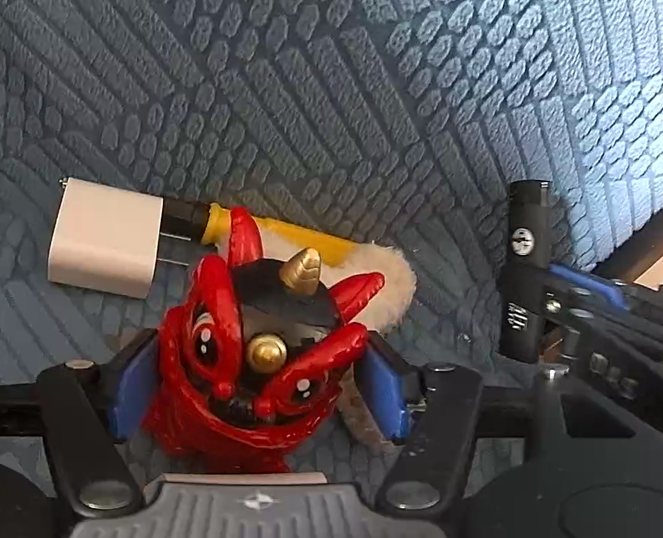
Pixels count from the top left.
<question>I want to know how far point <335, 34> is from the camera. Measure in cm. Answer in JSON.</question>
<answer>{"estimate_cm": 16.4}</answer>
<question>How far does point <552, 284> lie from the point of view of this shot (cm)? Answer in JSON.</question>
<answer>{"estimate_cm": 20.6}</answer>
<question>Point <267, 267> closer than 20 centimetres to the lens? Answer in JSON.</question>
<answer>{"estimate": true}</answer>
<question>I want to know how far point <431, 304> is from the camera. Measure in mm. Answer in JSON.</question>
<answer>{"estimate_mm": 271}</answer>
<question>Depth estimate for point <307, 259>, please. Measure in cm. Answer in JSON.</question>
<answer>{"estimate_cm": 13.5}</answer>
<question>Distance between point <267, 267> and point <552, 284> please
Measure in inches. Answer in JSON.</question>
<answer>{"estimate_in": 5.1}</answer>
